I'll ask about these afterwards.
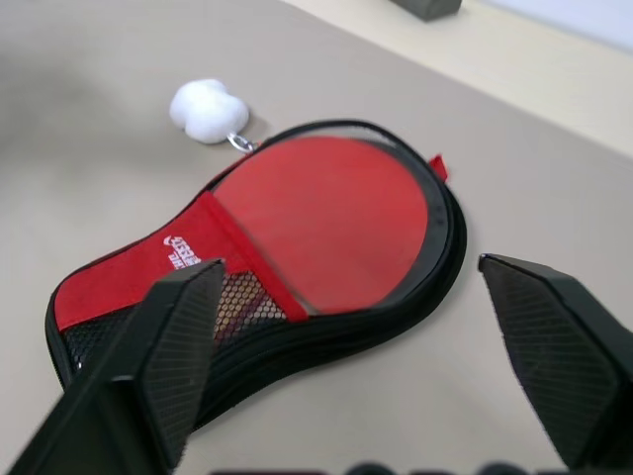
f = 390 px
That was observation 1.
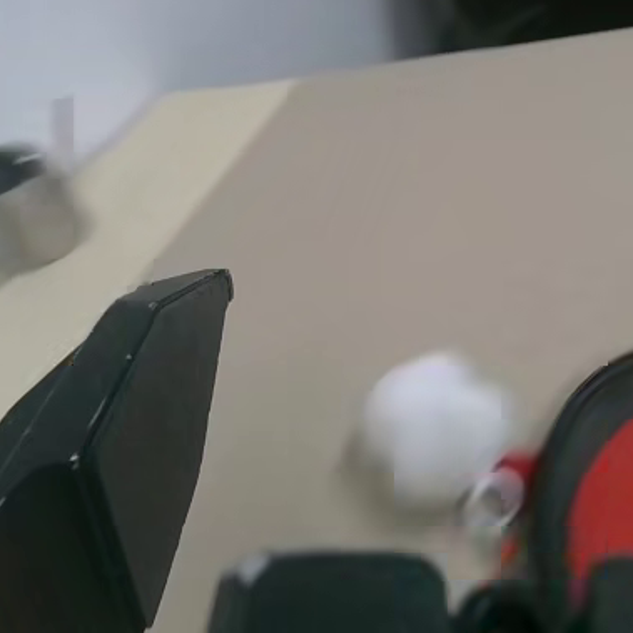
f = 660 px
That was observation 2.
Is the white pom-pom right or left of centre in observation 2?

Right

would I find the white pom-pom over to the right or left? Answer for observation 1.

Left

